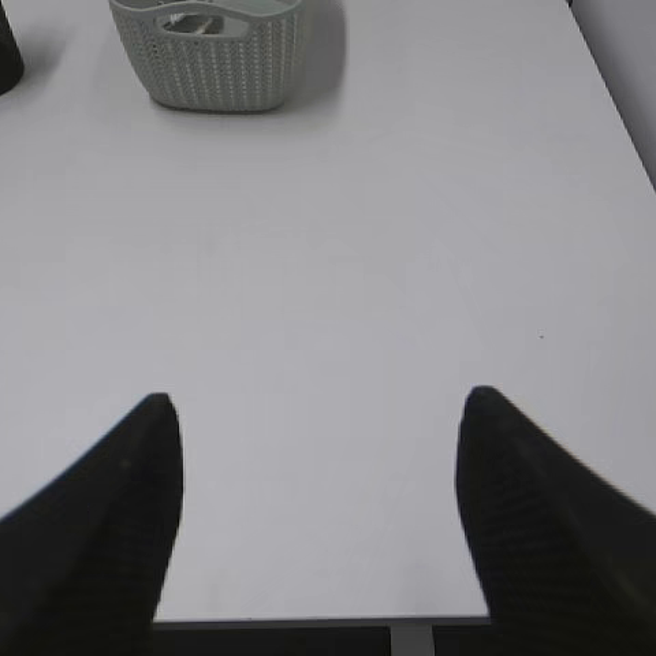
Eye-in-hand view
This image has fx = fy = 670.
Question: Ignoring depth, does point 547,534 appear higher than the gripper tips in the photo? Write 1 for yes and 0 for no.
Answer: 0.

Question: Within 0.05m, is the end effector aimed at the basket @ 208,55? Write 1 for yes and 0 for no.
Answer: 0

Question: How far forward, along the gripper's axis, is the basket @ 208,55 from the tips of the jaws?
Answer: 41.1cm.

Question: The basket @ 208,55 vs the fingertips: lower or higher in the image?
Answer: Higher.

